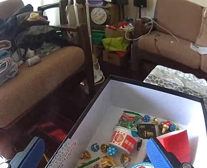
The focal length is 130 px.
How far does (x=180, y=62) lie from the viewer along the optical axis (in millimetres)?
1014

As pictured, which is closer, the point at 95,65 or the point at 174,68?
the point at 174,68

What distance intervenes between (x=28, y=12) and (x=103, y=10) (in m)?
1.07

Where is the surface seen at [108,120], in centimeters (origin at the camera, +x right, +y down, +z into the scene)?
(1.5, 11.0, 38.8)

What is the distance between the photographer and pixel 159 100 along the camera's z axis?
35.4 centimetres

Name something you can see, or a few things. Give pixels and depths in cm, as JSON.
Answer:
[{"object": "white-lined box", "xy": [138, 95], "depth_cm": 37.4}, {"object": "armchair", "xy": [27, 84], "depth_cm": 55.6}]

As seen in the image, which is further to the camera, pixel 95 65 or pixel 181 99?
pixel 95 65

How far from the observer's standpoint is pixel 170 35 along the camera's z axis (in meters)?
1.30

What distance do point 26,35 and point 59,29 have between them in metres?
0.25

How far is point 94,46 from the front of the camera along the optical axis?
5.238ft

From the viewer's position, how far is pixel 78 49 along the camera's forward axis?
33.84 inches

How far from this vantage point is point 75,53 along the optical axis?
2.710 ft

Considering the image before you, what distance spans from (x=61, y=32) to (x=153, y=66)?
2.910 feet

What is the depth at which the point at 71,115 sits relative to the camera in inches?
37.49

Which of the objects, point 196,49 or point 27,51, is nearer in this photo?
point 27,51

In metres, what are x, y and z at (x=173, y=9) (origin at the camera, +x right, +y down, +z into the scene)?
(0.857, -0.943, 1.279)

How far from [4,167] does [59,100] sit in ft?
2.46

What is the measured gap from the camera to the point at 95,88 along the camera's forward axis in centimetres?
119.3
